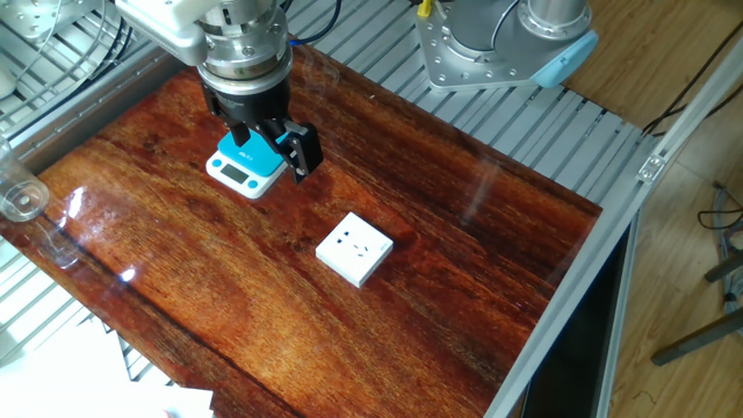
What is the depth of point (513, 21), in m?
0.886
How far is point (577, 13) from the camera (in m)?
0.791
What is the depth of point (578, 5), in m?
0.777
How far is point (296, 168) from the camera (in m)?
0.588
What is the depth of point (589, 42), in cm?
84.7
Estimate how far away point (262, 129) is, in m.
0.558
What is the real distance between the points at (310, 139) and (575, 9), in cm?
48.2
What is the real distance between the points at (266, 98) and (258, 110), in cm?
1.7
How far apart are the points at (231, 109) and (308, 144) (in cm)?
8.5
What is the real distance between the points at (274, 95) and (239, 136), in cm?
14.5
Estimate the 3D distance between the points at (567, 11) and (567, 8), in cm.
0.5
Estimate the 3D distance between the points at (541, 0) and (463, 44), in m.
0.219
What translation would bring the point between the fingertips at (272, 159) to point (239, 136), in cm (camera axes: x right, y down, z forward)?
-3.8, -2.8, -0.3
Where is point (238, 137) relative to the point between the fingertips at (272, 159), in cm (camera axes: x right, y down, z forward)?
-4.0, -2.6, -0.4
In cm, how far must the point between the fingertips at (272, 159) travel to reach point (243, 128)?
5.0
